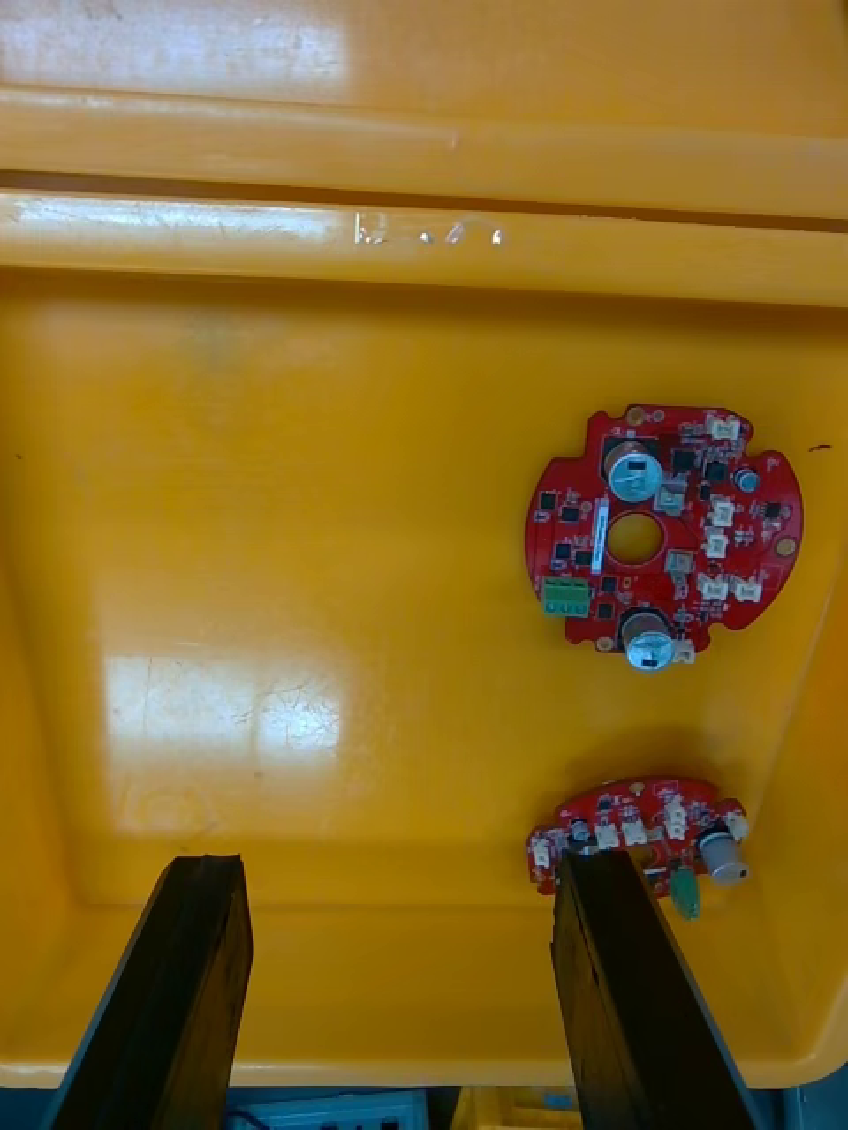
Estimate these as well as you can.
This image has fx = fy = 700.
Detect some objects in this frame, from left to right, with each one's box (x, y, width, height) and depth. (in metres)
1. yellow plastic bin: [0, 0, 848, 1086]; 0.212 m
2. red circuit board: [525, 404, 277, 258]; 0.229 m
3. red circuit board: [526, 777, 221, 120]; 0.279 m

